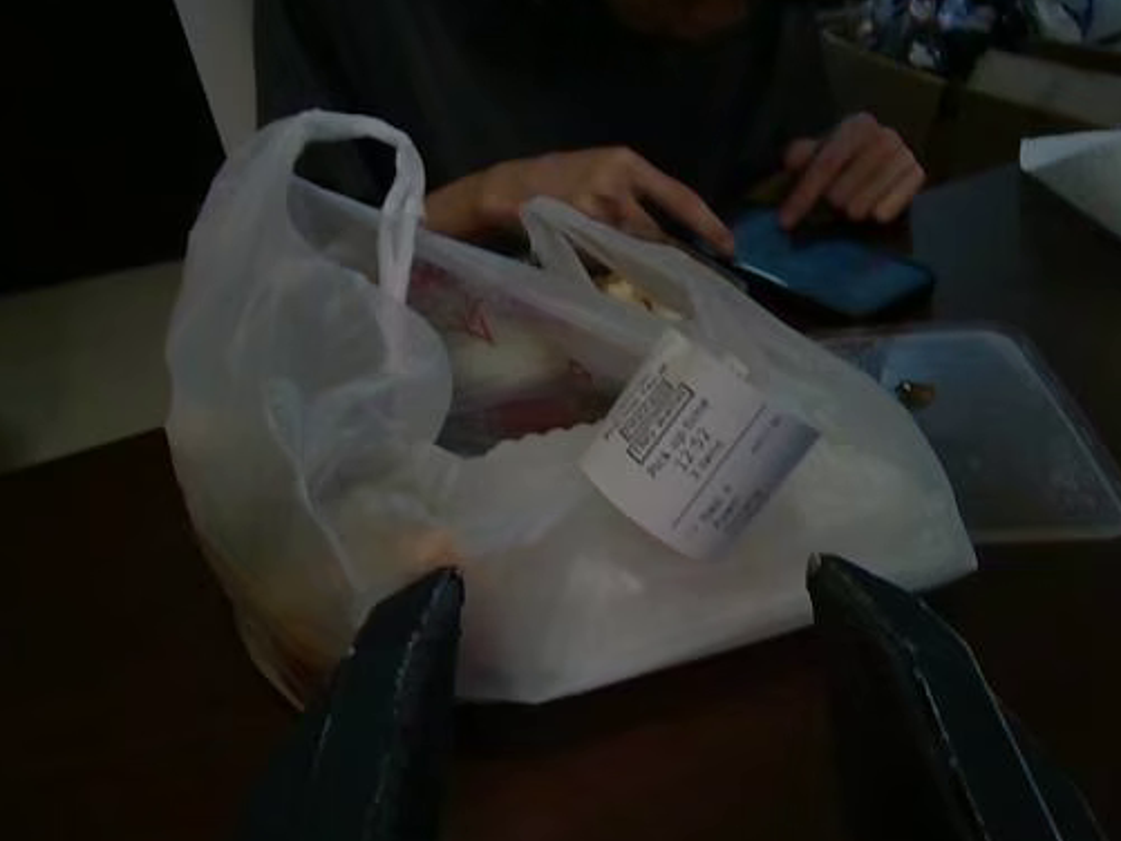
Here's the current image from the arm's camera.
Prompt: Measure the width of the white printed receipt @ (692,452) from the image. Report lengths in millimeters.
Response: Probably around 55 millimeters.

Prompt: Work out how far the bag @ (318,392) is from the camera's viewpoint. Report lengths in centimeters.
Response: The depth is 29.2 centimeters.

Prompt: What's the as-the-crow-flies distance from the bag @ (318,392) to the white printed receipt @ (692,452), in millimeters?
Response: Somewhere around 119 millimeters.

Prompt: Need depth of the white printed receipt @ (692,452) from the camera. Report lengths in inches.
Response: Depth: 10.6 inches.

